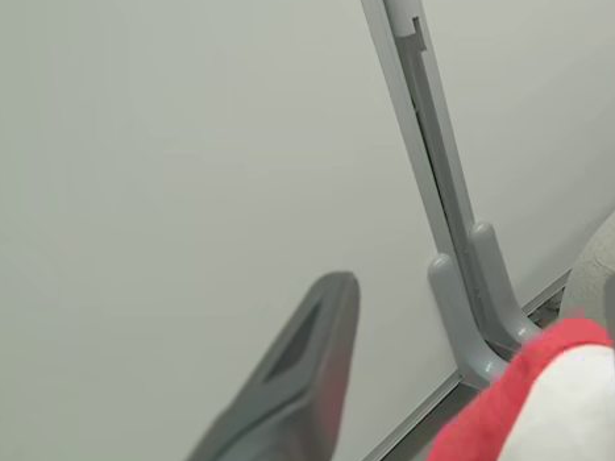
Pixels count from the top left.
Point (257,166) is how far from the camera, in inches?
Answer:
24.1 inches
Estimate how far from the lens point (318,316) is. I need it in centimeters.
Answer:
10.0 centimeters
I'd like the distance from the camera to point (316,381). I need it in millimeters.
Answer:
88 millimeters
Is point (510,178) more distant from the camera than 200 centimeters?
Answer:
no
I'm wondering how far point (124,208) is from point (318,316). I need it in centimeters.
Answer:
48.2 centimeters
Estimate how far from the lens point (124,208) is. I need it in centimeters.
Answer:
56.1 centimeters
